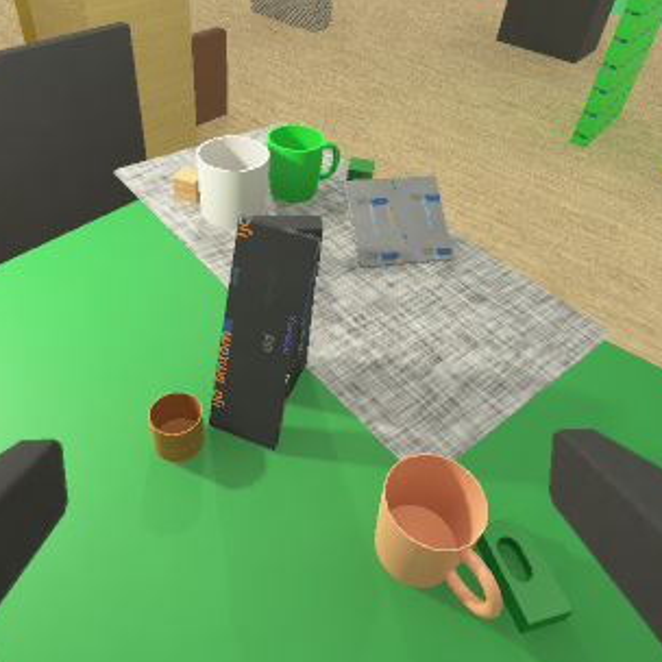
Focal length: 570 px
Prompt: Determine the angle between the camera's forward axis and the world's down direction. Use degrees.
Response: 45

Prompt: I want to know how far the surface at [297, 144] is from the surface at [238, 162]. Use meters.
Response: 0.10

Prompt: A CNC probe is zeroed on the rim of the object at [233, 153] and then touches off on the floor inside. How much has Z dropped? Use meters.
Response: 0.09

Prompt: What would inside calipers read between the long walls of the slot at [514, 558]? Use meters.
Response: 0.02

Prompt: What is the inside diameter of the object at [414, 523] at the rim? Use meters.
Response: 0.07

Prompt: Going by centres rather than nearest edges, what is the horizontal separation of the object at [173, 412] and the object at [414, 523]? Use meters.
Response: 0.22

